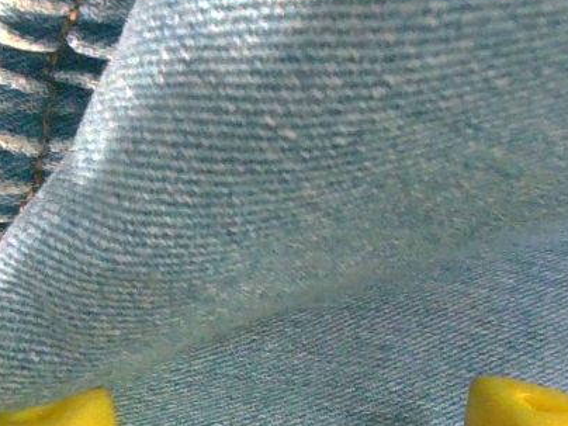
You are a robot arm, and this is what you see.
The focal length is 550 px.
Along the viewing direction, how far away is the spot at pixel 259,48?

roughly 0.06 metres

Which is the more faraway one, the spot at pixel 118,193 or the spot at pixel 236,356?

the spot at pixel 236,356

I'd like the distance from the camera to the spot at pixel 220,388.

roughly 0.11 metres

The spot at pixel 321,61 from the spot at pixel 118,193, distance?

roughly 0.03 metres

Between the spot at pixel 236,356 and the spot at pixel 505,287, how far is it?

roughly 0.06 metres

